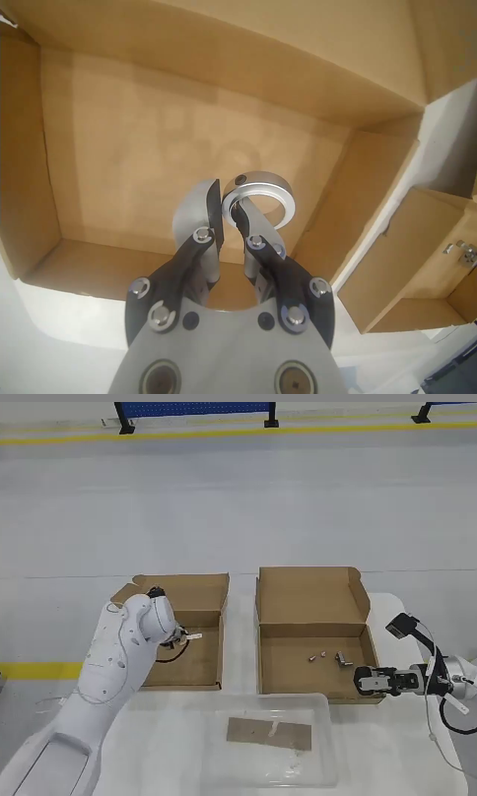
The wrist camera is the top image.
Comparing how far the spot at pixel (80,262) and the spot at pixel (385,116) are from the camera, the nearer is the spot at pixel (385,116).
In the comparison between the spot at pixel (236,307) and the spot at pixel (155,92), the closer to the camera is the spot at pixel (155,92).
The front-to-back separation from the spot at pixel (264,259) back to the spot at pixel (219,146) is 10 cm.
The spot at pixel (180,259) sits 8 cm from the camera.
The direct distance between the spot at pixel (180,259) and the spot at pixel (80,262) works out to 19 cm.
